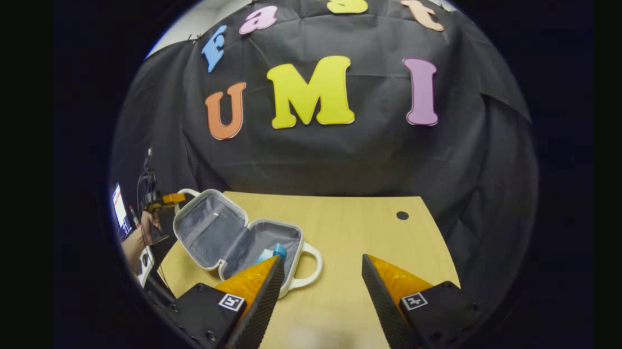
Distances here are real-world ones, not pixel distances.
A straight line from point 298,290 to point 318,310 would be 3.5 inches long.
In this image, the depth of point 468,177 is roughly 27.1 inches.
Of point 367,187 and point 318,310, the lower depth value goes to point 318,310.
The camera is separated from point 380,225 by 25.1 inches.
